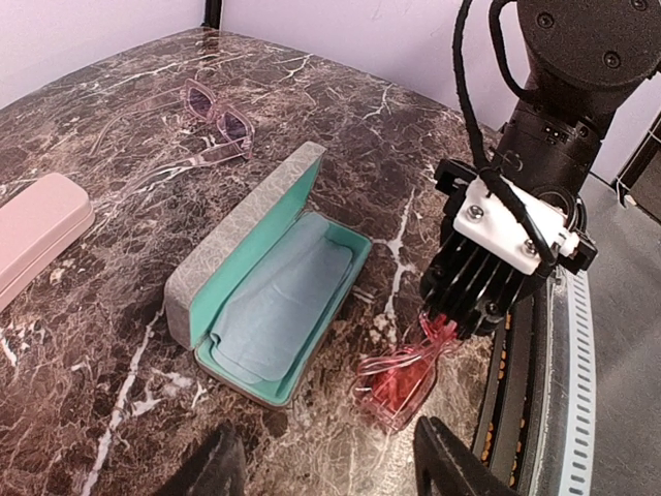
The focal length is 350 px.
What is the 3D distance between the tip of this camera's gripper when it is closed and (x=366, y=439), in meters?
0.128

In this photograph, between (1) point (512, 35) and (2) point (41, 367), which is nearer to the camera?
(2) point (41, 367)

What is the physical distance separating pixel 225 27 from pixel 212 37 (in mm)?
170

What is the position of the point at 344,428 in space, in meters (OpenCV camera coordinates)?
(0.014, 0.112, 0.203)

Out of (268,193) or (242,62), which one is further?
(242,62)

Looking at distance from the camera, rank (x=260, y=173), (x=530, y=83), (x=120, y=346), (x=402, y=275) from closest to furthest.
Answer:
(x=530, y=83), (x=120, y=346), (x=402, y=275), (x=260, y=173)

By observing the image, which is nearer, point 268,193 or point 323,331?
point 268,193

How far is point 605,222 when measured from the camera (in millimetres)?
458

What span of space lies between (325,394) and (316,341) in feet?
0.116

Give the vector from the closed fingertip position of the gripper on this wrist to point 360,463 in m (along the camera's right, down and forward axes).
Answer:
(0.021, 0.076, 0.097)

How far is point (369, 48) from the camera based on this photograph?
25.39 inches

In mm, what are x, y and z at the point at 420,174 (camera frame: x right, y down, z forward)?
(120, -91, 411)

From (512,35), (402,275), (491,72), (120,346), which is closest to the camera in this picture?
(120,346)

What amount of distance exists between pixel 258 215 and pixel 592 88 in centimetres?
16.8

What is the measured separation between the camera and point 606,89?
0.084 meters

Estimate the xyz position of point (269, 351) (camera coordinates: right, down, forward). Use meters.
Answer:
(-0.034, 0.067, 0.224)

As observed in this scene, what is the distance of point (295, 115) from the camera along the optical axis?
44.5cm

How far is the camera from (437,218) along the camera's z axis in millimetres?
359

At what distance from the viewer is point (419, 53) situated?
0.607m

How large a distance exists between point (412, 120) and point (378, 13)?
282mm

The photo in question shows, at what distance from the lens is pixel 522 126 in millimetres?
165

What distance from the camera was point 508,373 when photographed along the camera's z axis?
0.819ft

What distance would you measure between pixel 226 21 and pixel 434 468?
0.951 m

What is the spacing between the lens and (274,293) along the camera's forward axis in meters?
0.252

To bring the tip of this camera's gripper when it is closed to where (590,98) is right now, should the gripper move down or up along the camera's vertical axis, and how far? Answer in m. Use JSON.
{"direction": "up", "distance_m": 0.110}

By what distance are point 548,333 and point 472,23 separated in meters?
0.561

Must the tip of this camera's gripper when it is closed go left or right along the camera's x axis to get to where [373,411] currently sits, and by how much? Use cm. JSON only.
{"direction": "right", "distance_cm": 3.1}
